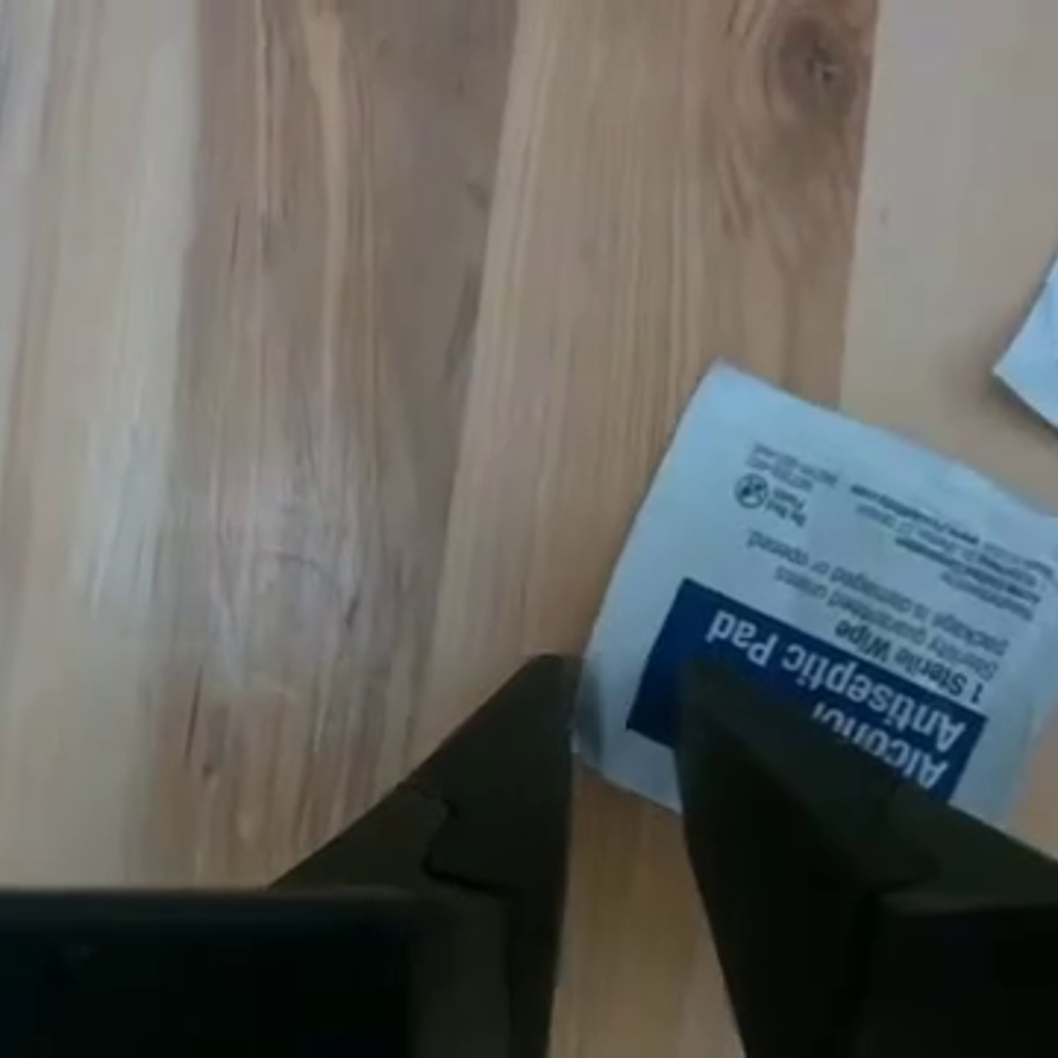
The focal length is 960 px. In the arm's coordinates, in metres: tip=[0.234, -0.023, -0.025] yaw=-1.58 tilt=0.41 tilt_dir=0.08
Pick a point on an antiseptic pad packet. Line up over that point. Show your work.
Antiseptic pad packet: at (859, 633)
Where the gripper would land: (629, 703)
Gap right in the picture ≈ 0.024 m
Gap up in the picture ≈ 0.008 m
Picture right, in the arm's axes = (cos(yaw), sin(yaw)) = (cos(-1.58), sin(-1.58)) = (-0.009, -1.000)
Picture up, in the arm's axes = (-sin(yaw), cos(yaw)) = (1.000, -0.009)
Move = gap right × picture right + gap up × picture up = 0.024 × (-0.009, -1.000) + 0.008 × (1.000, -0.009) = (0.008, -0.024) m
New position = tip + move = (0.234, -0.023) + (0.008, -0.024) = (0.242, -0.047) m
Length of the move = √(0.008² + (-0.024)²) = 0.025 m
Already lined up (within 0.02 m)? 0.025 ≥ 0.02, so no
